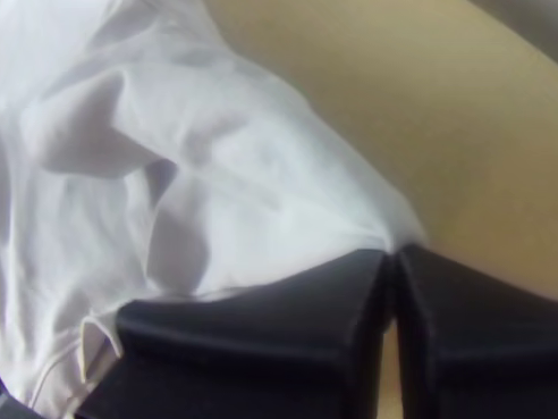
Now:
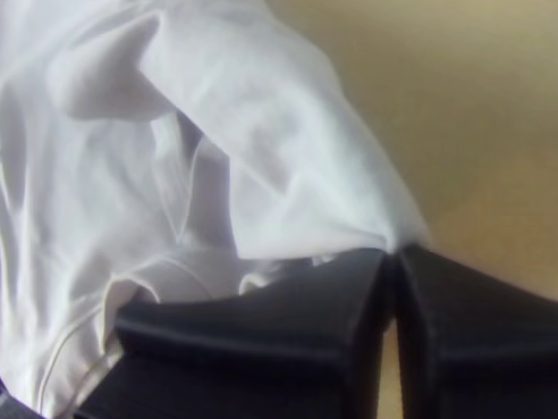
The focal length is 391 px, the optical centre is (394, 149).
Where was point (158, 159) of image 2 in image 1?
[130, 211]
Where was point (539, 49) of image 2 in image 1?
[498, 101]
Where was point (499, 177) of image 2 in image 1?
[448, 234]
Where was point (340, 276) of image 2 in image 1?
on the gripper
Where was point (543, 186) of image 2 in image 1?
[493, 242]
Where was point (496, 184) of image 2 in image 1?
[444, 240]
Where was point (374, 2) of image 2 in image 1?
[334, 54]
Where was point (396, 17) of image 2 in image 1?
[354, 70]
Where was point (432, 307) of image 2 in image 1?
on the gripper
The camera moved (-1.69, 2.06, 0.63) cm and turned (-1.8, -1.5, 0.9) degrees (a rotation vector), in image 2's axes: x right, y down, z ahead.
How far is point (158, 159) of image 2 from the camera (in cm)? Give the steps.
Match in image 1: (130, 211)
Lens distortion: too large to triangulate
Depth ≈ 15.6 cm
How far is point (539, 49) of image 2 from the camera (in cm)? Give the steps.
Match in image 1: (498, 101)
Lens distortion: too large to triangulate
Depth ≈ 19.3 cm
